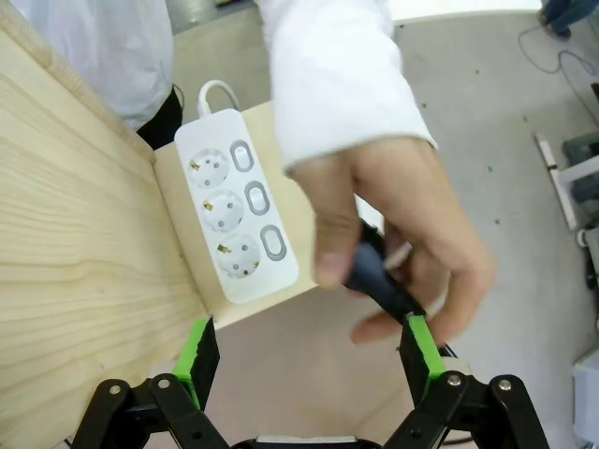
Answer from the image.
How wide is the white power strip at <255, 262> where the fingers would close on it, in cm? 6.8
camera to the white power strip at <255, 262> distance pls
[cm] 28.7
